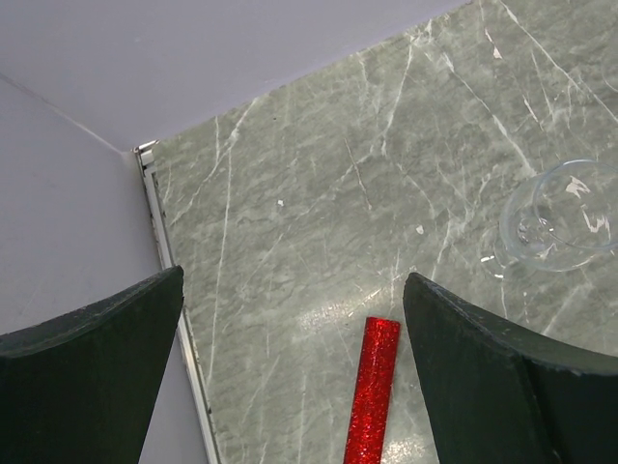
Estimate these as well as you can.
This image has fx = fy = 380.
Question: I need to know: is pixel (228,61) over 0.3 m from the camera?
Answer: yes

